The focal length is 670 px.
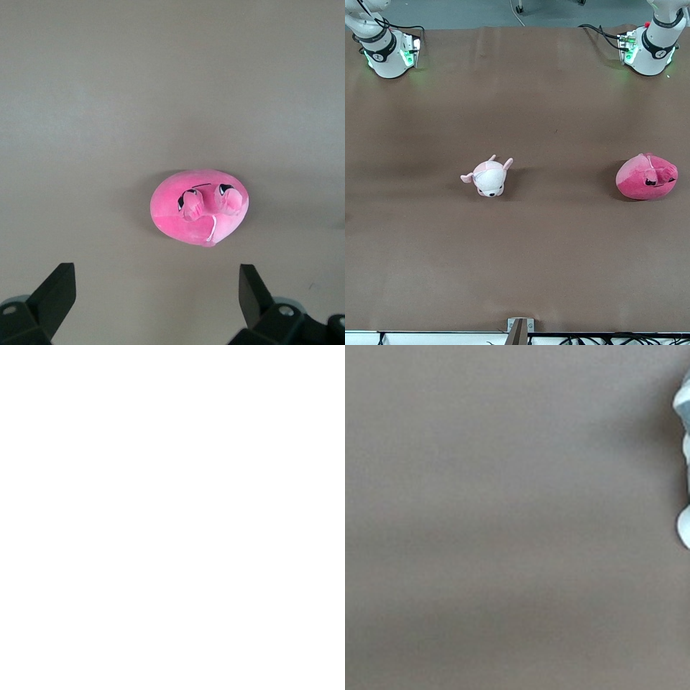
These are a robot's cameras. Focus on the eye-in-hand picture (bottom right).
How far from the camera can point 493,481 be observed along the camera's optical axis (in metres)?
0.609

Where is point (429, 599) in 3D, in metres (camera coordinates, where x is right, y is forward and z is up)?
(-0.079, 0.631, -0.073)

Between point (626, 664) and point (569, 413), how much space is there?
0.235 meters

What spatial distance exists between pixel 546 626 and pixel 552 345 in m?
0.254

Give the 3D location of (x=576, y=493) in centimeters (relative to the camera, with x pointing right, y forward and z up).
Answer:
(5.4, 60.2, 2.2)

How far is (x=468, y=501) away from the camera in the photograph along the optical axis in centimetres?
61.4

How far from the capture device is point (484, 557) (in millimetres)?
620

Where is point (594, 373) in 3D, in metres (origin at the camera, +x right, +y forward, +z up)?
(0.068, 0.586, 0.128)

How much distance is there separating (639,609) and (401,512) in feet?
0.763

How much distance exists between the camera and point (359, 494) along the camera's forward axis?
2.052 ft

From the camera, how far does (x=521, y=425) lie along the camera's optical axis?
60.0cm

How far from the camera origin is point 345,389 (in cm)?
61.4

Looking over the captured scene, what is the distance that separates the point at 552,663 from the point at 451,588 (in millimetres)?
115

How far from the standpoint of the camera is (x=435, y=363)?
1.973 feet

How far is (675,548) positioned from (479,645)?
0.656ft

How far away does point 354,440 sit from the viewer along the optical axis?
2.032 ft

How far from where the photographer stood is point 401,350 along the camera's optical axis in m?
0.604

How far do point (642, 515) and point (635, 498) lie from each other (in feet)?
0.055
